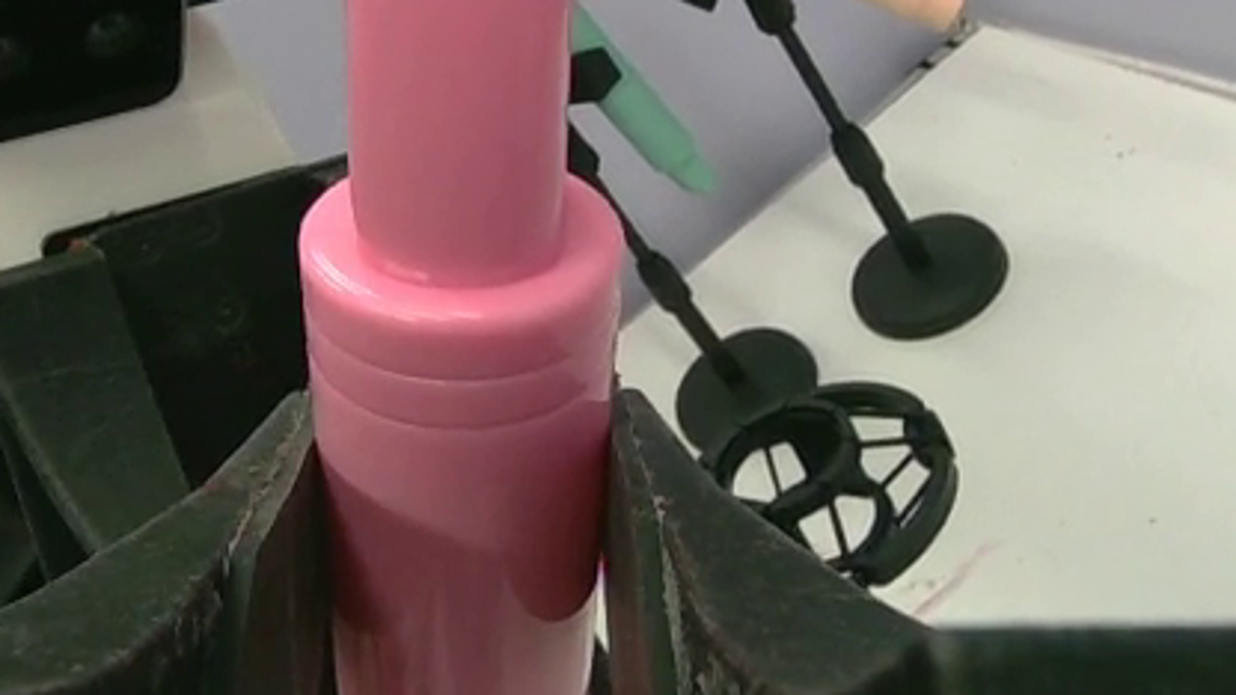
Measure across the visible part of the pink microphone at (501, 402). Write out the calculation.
Physical size ≈ 2.8 cm
Opposite edges: (316, 402), (610, 402)
Size in the image = 610 − 316 = 294 px
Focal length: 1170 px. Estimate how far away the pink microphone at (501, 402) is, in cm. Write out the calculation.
Depth = focal length × physical size / size in the image = 1170 × 2.8 / 294 = 11.1 cm
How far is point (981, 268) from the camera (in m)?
0.795
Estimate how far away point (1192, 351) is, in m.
0.677
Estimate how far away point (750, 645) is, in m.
0.068
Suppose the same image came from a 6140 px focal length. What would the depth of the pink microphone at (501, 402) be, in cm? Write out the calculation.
Depth = focal length × physical size / size in the image = 6140 × 2.8 / 294 = 58.5 cm
